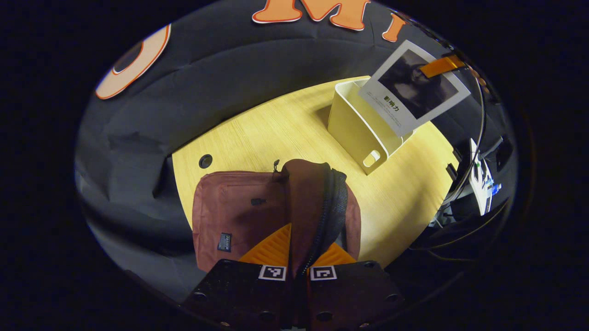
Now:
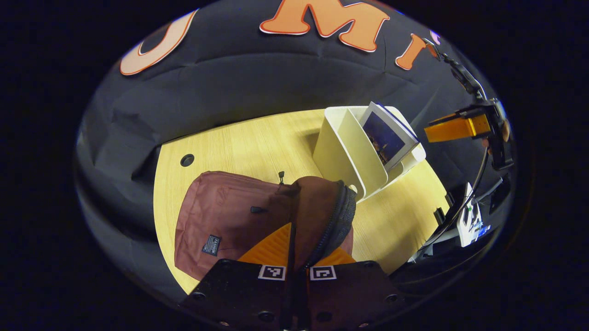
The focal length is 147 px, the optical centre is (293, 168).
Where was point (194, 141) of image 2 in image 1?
[206, 140]
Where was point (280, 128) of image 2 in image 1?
[288, 108]
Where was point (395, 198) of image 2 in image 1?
[409, 157]
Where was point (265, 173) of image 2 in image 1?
[287, 154]
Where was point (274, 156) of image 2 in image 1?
[292, 137]
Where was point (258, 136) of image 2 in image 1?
[270, 121]
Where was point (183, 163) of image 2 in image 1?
[202, 165]
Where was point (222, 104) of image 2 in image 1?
[227, 97]
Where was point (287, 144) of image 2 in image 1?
[300, 122]
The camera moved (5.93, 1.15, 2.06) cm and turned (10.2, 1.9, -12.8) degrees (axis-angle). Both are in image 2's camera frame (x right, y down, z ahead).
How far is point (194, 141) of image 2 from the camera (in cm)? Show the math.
In image 1: (206, 140)
Lens distortion: too large to triangulate
Depth ≈ 46.8 cm
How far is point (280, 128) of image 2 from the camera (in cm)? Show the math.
In image 1: (288, 108)
Lens distortion: too large to triangulate
Depth ≈ 54.0 cm
